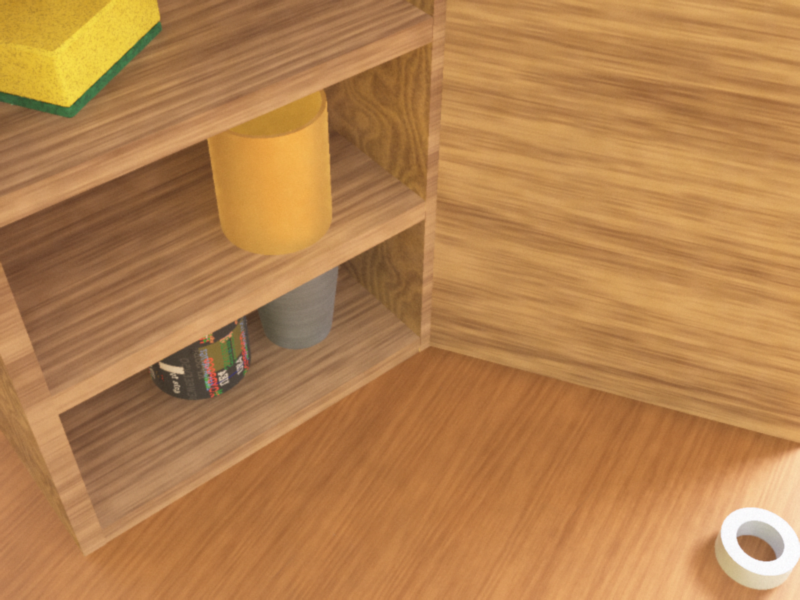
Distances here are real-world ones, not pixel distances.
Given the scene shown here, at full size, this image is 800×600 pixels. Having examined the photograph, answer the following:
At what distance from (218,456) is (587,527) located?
0.870 ft

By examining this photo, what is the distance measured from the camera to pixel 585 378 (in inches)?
30.27

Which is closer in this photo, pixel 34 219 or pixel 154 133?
pixel 154 133

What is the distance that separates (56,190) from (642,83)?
0.33 meters

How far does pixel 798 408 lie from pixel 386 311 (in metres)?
0.32

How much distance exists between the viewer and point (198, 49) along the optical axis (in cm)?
56.1

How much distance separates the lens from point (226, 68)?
548 mm

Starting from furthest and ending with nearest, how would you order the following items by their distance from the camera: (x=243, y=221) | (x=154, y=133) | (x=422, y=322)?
(x=422, y=322) > (x=243, y=221) > (x=154, y=133)

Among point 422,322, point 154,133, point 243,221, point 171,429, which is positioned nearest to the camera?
point 154,133

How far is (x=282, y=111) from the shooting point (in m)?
0.66

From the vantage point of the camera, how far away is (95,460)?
0.70 meters

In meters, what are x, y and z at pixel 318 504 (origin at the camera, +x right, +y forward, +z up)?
(-0.058, 0.700, -0.145)

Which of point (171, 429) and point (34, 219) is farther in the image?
point (171, 429)

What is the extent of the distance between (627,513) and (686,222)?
0.692 ft

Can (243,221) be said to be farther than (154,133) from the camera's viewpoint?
Yes

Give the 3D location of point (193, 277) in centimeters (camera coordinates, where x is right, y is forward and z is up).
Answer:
(-13.2, 63.4, 1.4)

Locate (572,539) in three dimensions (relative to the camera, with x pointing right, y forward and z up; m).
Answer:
(0.119, 0.683, -0.165)

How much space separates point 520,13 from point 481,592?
369mm

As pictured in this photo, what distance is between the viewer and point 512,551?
2.218 ft

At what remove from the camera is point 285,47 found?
1.849 ft

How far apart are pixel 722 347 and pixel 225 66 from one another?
1.292 ft

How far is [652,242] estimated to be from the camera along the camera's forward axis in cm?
65.7

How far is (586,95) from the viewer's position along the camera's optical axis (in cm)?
59.8
